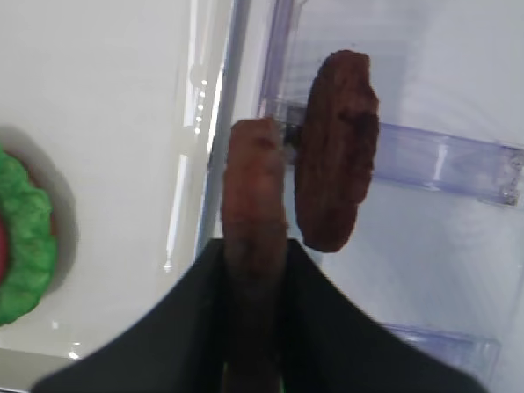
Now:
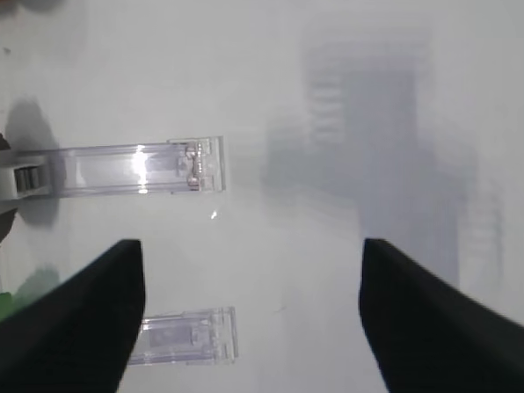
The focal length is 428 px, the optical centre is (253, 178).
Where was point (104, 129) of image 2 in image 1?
[430, 109]
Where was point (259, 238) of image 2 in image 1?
out of view
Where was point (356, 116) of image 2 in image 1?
out of view
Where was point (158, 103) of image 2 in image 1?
[503, 94]
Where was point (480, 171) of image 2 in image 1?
out of view
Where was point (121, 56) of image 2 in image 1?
[483, 29]
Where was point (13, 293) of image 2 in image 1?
hidden
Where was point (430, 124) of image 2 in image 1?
out of view
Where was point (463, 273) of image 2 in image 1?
out of view
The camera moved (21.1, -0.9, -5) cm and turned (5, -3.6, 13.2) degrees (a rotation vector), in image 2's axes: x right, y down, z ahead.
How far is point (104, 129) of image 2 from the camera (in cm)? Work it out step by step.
In image 1: (430, 109)
Lens distortion: small
With the camera's turn undone = (430, 109) rotated by (-5, 3.6, -13.2) degrees = (443, 103)
Disparity in x = 443 − 104 = 339 px
Pixels from centre = 443 − 253 = 190 px
Depth = (focal length × move right − pixels from centre × move ahead) / disparity = (428 × 21.1 − 190 × (-5)) / 339 = (9030.8 − (-950)) / 339 = 9980.8 / 339 = 29.4 cm
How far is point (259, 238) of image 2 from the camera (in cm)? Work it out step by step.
In image 1: out of view, so can't triangulate
Depth by eye ≈ 30.7 cm
